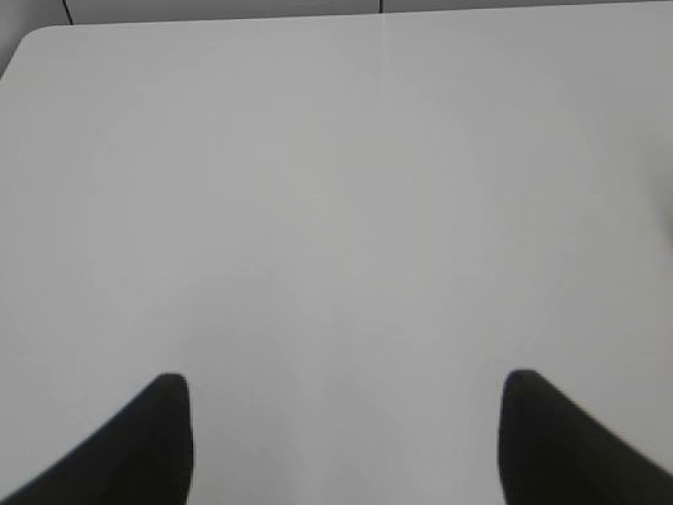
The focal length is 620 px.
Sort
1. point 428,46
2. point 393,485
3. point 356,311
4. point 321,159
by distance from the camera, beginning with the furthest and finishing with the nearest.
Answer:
point 428,46 → point 321,159 → point 356,311 → point 393,485

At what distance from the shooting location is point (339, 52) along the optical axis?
2.074ft

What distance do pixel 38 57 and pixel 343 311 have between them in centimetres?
44.5

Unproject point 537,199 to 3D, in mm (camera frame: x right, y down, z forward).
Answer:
(157, -41, 490)

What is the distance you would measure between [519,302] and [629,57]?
13.27 inches

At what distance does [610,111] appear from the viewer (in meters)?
0.561

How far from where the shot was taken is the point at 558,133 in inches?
21.31

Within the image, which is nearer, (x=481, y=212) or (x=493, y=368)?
(x=493, y=368)

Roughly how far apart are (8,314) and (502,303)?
33.5cm

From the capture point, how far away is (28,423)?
37.5 cm

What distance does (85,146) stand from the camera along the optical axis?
0.542m

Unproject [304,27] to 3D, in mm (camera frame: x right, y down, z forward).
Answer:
(-35, -243, 667)

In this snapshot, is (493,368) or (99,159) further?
(99,159)

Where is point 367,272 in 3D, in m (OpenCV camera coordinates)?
(0.022, 0.014, 0.445)

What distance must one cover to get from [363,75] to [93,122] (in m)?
0.256

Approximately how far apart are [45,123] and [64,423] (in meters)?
0.306

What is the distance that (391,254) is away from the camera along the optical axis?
456 mm

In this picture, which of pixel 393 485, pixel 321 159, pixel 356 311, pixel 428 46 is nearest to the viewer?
pixel 393 485

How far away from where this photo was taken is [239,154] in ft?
1.747

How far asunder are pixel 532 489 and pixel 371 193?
402mm

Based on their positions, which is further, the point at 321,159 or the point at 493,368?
the point at 321,159

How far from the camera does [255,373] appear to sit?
1.293 feet

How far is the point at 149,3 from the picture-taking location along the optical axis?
747 mm
